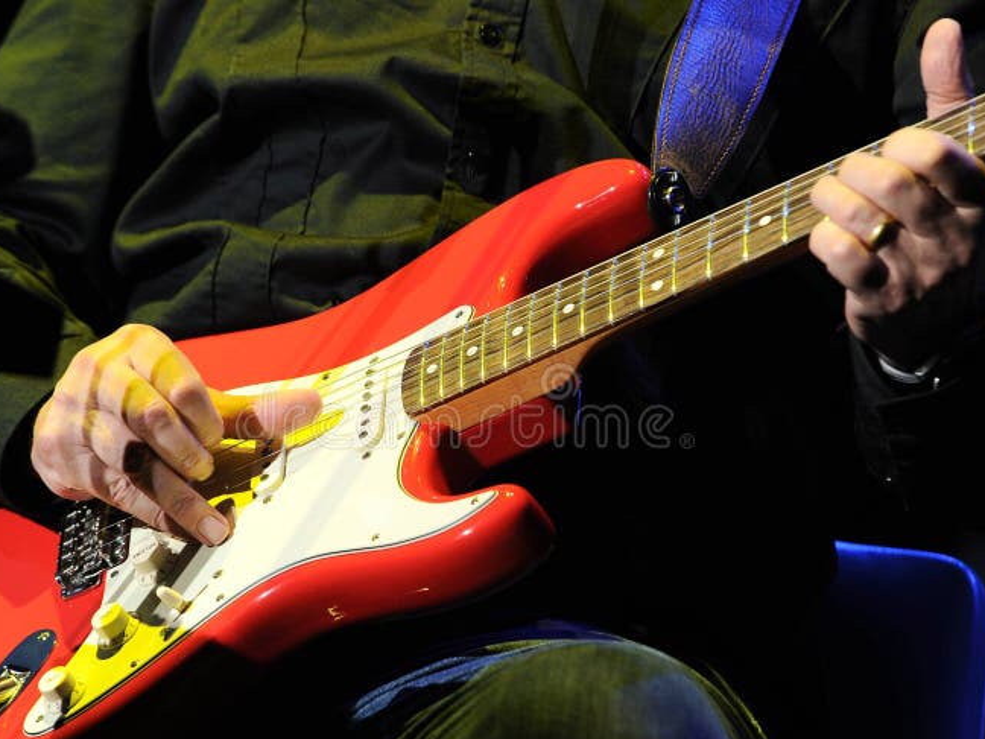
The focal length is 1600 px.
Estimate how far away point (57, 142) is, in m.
1.038
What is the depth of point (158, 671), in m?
0.733
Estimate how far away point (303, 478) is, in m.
0.776
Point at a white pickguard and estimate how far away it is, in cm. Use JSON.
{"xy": [285, 513], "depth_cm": 76.3}
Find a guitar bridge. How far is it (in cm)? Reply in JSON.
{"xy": [90, 545], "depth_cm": 82.2}
